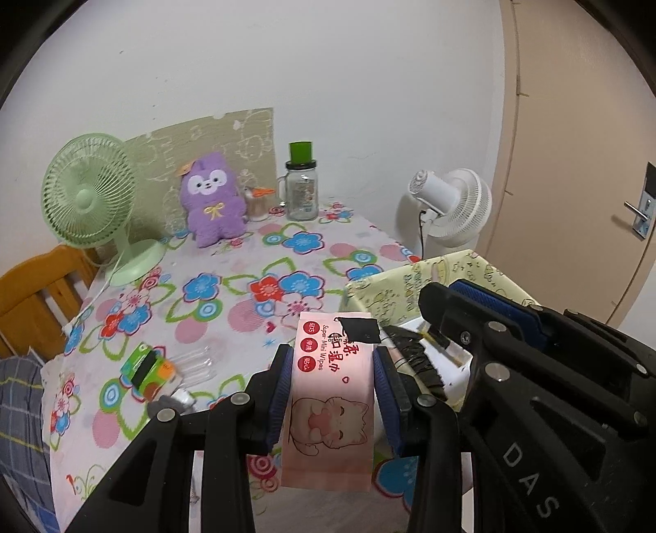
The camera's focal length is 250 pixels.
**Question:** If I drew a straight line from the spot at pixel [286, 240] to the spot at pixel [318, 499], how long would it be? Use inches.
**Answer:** about 18.0 inches

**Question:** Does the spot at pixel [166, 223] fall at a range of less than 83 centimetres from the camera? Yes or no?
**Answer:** yes

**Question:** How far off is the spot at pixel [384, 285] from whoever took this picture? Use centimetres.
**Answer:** about 25.6 centimetres

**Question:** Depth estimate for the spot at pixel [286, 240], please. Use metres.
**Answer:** about 0.513 metres

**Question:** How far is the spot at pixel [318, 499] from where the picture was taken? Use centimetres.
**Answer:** about 16.3 centimetres

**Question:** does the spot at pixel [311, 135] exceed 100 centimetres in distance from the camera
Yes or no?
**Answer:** no

